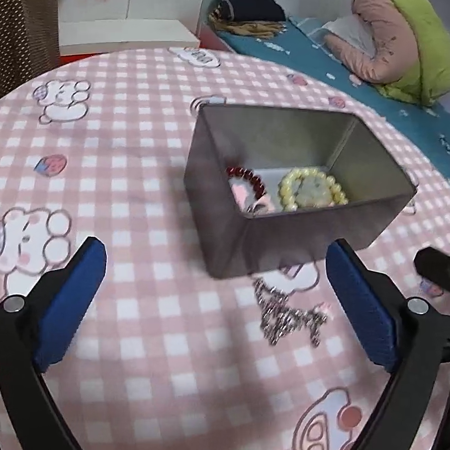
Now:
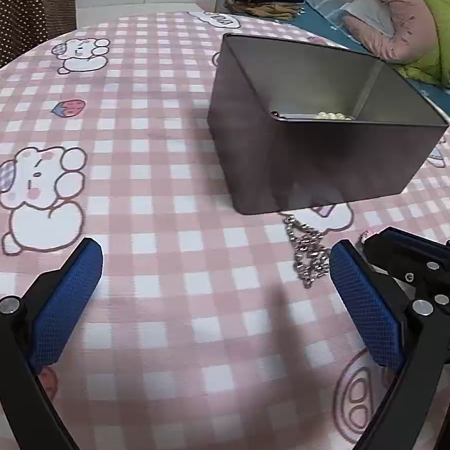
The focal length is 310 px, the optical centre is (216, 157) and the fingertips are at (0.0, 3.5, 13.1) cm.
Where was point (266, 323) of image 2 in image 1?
[235, 377]
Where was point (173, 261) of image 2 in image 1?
[153, 325]
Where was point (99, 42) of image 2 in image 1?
[80, 86]
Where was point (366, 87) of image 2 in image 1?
[342, 139]
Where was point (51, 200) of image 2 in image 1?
[41, 266]
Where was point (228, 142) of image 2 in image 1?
[203, 205]
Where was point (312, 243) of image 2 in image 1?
[278, 305]
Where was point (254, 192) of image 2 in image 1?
[226, 257]
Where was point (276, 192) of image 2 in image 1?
[247, 255]
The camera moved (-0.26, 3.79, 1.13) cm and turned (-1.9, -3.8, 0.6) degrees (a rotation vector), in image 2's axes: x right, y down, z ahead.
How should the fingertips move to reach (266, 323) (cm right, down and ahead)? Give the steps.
Match in image 1: (235, 377)
Lens distortion: too large to triangulate
Depth ≈ 12.8 cm
Right of the camera ≈ 2.4 cm
Down from the camera ≈ 7.7 cm
Offset = (right, down, depth) − fingertips = (2.4, 7.7, 12.8) − (0.0, 3.5, 13.1) = (2.4, 4.2, -0.3) cm
Between the fingers? no
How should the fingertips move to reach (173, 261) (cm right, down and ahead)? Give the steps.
Match in image 1: (153, 325)
Lens distortion: too large to triangulate
Depth ≈ 14.5 cm
Right of the camera ≈ -2.1 cm
Down from the camera ≈ 5.1 cm
Offset = (right, down, depth) − fingertips = (-2.1, 5.1, 14.5) − (0.0, 3.5, 13.1) = (-2.1, 1.6, 1.4) cm
Between the fingers? no
